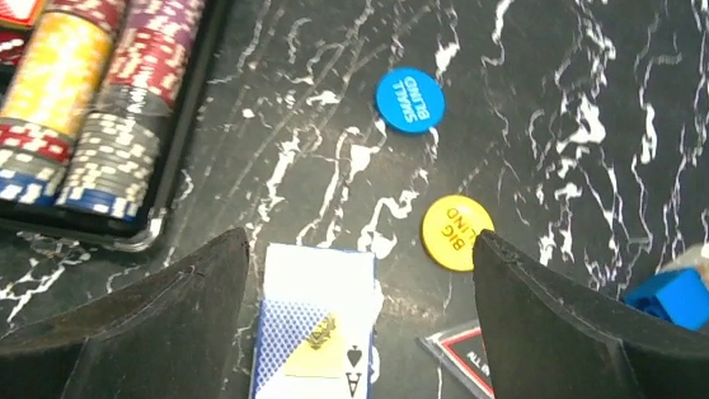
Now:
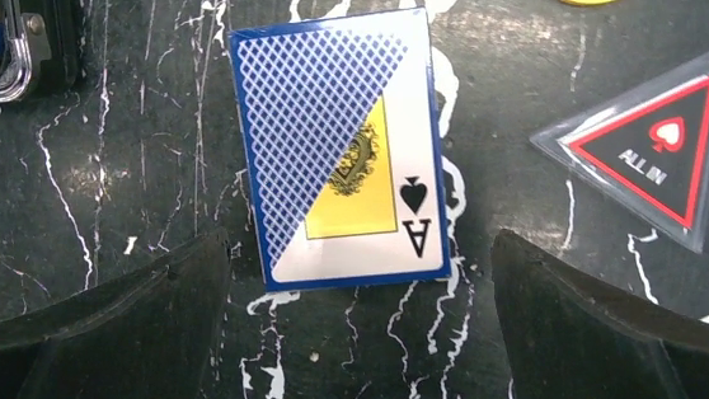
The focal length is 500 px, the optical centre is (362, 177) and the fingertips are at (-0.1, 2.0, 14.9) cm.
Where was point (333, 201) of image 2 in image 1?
[306, 352]
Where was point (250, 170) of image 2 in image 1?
[260, 324]
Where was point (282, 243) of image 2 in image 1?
[268, 375]
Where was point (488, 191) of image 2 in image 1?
[393, 367]
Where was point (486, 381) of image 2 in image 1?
out of view
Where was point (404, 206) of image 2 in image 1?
[348, 362]
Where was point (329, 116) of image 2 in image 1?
[313, 300]
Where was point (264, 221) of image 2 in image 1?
[260, 359]
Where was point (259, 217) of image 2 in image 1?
[258, 356]
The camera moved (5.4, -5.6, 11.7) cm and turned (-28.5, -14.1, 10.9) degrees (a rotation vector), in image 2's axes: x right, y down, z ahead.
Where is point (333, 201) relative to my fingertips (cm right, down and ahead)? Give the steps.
Same point in image 1: (306, 352)
Lens distortion: small
With the camera's turn undone = (306, 352) rotated by (28.5, 14.1, -10.9) degrees = (441, 92)
Disparity in y = 92 - 201 = -109 px
Pixels from centre = 92 - 177 = -85 px
Depth = (focal length * move down - pixels from centre * move ahead) / disparity = (500 * (-5.6) - (-85) * 11.7) / (-109) = (-2800 - (-994.5)) / (-109) = -1805.5 / (-109) = 16.6 cm
Right of the camera = (x - centre x) * depth / focal length = (333 - 362) * 16.6 / 500 = -1.0 cm
Down from the camera = (y - centre y) * depth / focal length = (201 - 177) * 16.6 / 500 = 0.8 cm
From the fingertips = (right, down, depth) - fingertips = (-1.0, 0.8, 16.6) - (-0.1, 2.0, 14.9) = (-0.9, -1.2, 1.7) cm
Between the fingers? no
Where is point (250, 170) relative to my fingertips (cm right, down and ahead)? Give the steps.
Same point in image 1: (260, 324)
Lens distortion: small
With the camera's turn undone = (260, 324) rotated by (28.5, 14.1, -10.9) degrees = (392, 74)
Disparity in x = 392 - 250 = 142 px
Pixels from centre = 392 - 362 = 30 px
Depth = (focal length * move right - pixels from centre * move ahead) / disparity = (500 * 5.4 - 30 * 11.7) / 142 = (2700 - 351) / 142 = 2349 / 142 = 16.5 cm
Right of the camera = (x - centre x) * depth / focal length = (250 - 362) * 16.5 / 500 = -3.7 cm
Down from the camera = (y - centre y) * depth / focal length = (170 - 177) * 16.5 / 500 = -0.2 cm
From the fingertips = (right, down, depth) - fingertips = (-3.7, -0.2, 16.5) - (-0.1, 2.0, 14.9) = (-3.6, -2.2, 1.6) cm
Between the fingers? no
